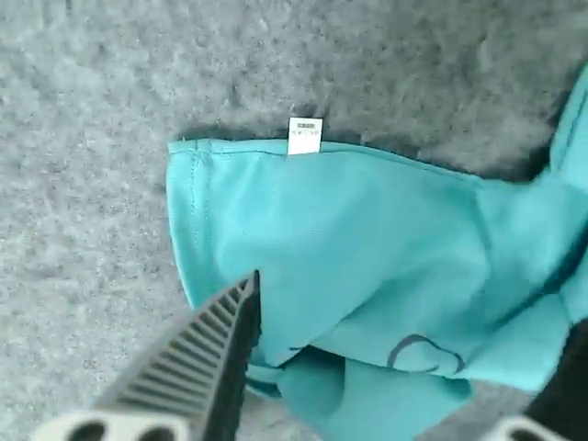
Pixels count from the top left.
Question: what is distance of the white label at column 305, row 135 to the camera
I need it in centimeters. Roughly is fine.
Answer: Approximately 17 cm.

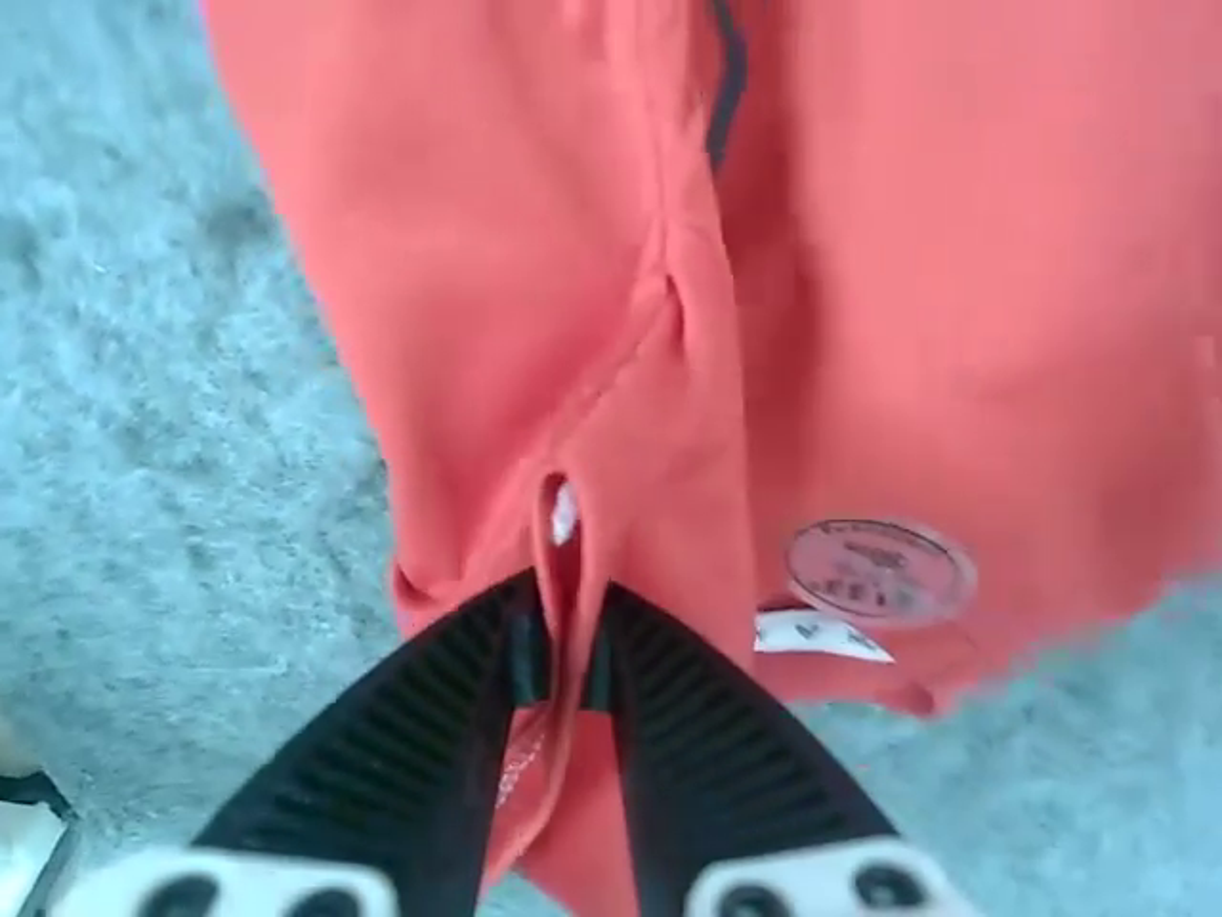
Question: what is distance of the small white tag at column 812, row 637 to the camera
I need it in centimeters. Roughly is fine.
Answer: Approximately 19 cm.

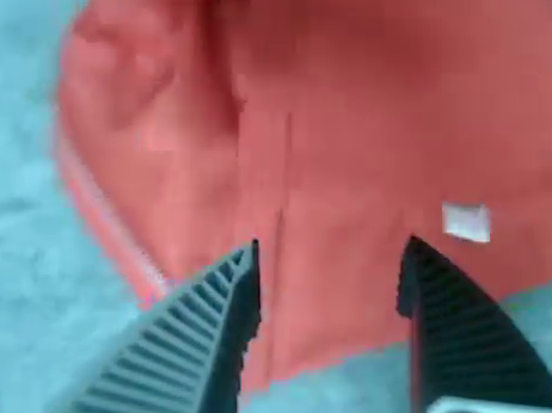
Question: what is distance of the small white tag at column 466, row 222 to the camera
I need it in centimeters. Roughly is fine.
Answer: Approximately 19 cm.

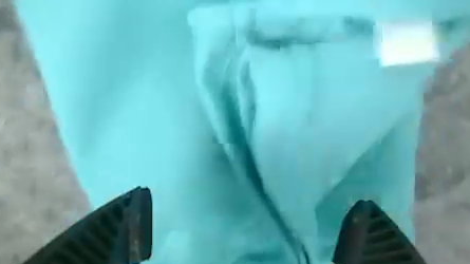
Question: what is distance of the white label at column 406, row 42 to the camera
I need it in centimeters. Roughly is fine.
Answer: Approximately 15 cm.

